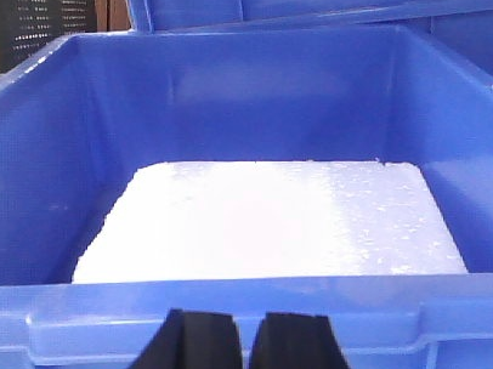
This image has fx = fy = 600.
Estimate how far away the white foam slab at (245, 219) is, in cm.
43.3
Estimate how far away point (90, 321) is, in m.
0.177
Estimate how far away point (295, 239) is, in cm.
39.9
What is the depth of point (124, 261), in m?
0.388
